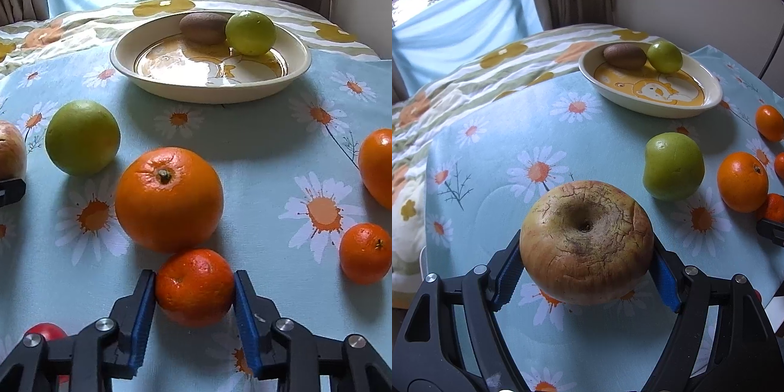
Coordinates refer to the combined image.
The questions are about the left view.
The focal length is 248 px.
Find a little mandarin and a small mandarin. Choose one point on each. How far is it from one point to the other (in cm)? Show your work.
Little mandarin: at (367, 253), depth ≈ 10.7 cm
Small mandarin: at (194, 287), depth ≈ 10.2 cm
Offset across the image ≈ 9.3 cm
Depth offset = 10.7 − 10.2 = 0.5 cm
Straight-line distance = √(offset across the image² + depth offset²) = √(9.3² + 0.5²) = 9.3 cm
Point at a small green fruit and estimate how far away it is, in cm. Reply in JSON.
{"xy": [251, 32], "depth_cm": 18.8}
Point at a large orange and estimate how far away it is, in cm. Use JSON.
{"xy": [169, 198], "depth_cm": 11.0}
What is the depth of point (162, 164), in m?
0.118
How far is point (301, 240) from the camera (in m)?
0.141
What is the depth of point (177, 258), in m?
0.114
